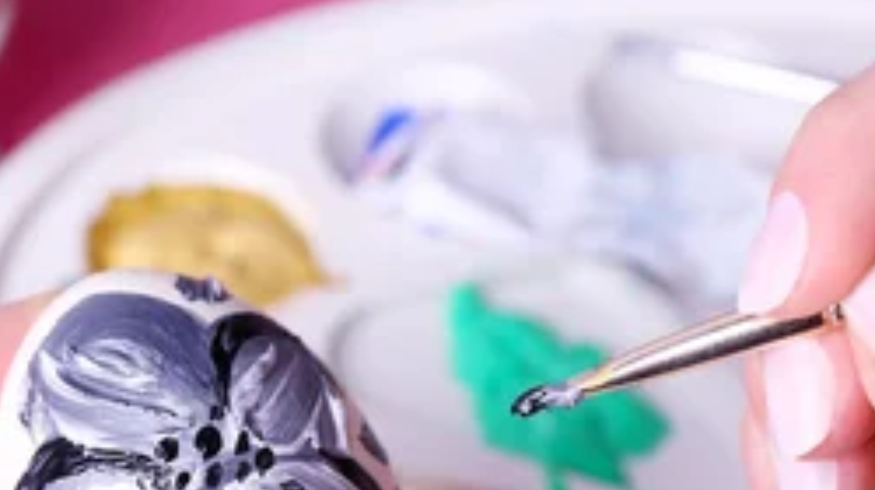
Prompt: How far off is the paint tube located at (565, 197) from the white plastic palette located at (393, 355)?
Options: 4 cm | 7 cm | 2 cm
Response: 4 cm

